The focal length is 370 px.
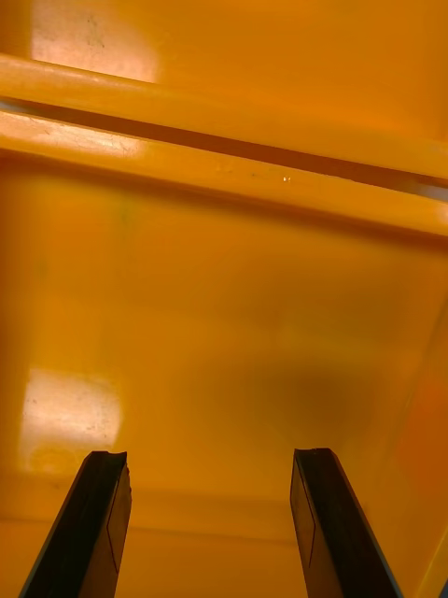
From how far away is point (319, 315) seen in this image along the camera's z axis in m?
0.252

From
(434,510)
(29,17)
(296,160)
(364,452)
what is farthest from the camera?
(364,452)

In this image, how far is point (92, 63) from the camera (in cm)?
19.9

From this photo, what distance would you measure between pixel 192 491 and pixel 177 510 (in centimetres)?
2.3

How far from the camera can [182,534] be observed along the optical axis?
306 millimetres

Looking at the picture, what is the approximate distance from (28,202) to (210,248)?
11.4 centimetres

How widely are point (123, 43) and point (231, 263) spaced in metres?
0.138

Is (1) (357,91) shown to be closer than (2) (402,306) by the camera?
Yes

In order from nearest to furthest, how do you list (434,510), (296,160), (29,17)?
(296,160), (29,17), (434,510)

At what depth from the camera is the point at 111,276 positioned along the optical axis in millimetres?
236

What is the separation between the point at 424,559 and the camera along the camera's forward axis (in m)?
0.247

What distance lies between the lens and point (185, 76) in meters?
0.204

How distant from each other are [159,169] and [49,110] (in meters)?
0.051

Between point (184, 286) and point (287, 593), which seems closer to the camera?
point (184, 286)

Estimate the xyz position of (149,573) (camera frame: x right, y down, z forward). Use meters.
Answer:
(-0.053, 0.229, 0.293)

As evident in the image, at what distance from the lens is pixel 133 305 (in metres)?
0.243

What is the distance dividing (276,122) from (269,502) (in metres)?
0.285

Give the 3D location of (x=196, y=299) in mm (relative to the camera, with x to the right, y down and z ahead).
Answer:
(-12, 6, 244)

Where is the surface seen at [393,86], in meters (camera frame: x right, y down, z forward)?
(0.104, -0.119, 0.212)

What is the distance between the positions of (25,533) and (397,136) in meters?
0.365

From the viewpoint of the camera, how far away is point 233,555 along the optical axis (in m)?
0.308

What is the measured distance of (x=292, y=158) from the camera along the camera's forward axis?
163 mm

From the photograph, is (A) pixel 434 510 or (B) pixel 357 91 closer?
(B) pixel 357 91
